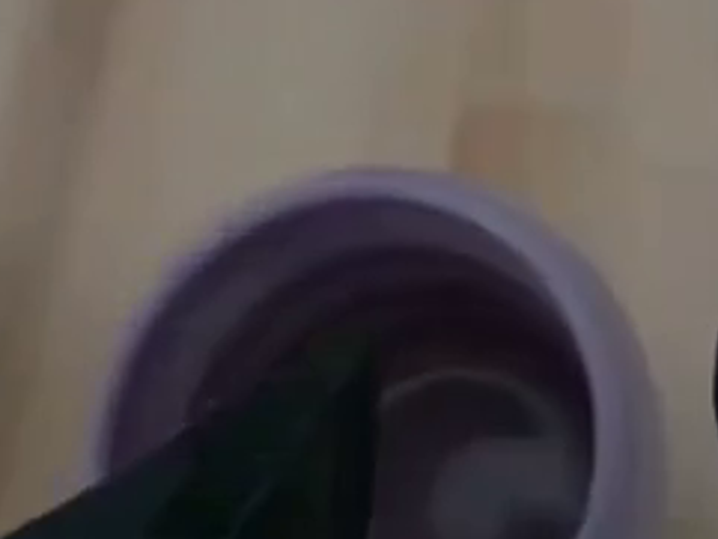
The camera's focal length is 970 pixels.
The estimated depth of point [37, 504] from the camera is 26.6 centimeters.
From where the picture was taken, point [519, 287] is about 15.4 centimeters away.
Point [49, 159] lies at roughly 29.8 centimeters from the camera.
